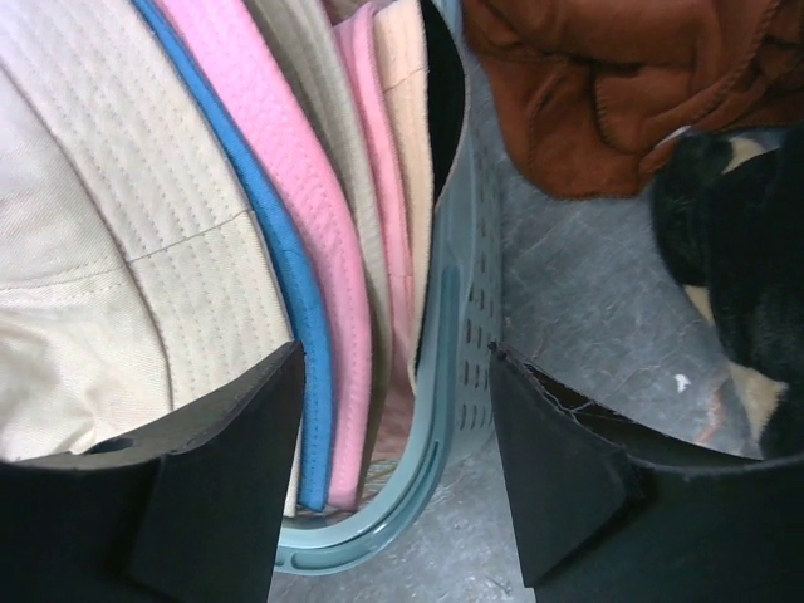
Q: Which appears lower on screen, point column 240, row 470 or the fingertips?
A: point column 240, row 470
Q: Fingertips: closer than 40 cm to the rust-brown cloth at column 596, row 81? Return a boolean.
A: true
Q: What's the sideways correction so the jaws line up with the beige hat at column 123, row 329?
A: left by 10.2 cm
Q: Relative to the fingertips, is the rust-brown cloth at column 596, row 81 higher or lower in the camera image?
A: higher
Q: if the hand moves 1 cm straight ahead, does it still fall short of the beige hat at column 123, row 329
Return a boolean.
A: true
